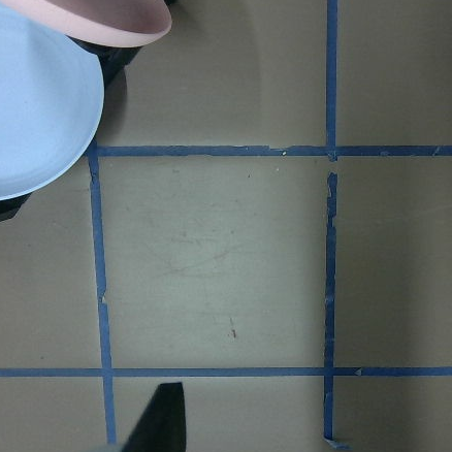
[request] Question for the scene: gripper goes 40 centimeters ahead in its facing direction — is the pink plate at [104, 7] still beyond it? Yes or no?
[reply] No
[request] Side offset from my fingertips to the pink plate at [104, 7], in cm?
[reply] 15.6 centimeters to the left
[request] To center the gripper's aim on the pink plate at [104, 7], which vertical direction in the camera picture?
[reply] Up
